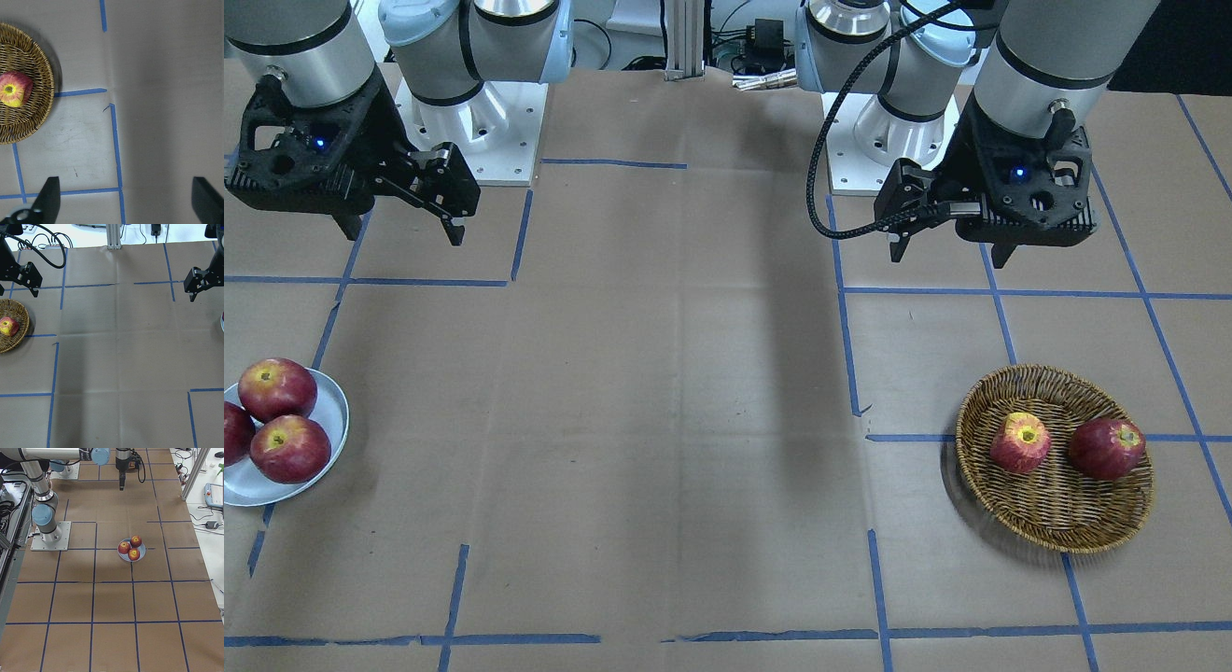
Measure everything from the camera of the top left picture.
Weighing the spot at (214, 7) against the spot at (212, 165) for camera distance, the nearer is the spot at (214, 7).
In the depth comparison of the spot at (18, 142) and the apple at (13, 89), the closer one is the apple at (13, 89).
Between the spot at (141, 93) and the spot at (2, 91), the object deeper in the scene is the spot at (141, 93).
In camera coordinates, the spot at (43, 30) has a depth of 44.9 centimetres.
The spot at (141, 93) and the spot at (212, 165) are 23.7 centimetres apart.
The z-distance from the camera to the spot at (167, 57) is 45.8 centimetres.
